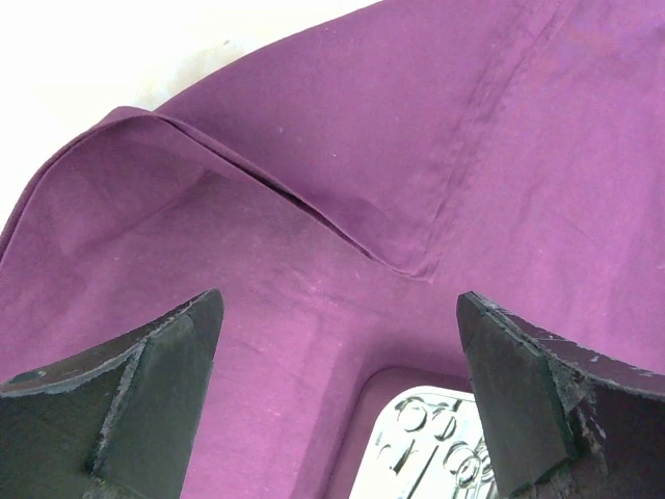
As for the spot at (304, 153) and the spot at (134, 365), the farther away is the spot at (304, 153).
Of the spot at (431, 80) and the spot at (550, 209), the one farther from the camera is the spot at (550, 209).
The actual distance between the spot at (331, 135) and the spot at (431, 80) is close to 75 mm.
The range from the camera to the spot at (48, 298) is 215 mm.
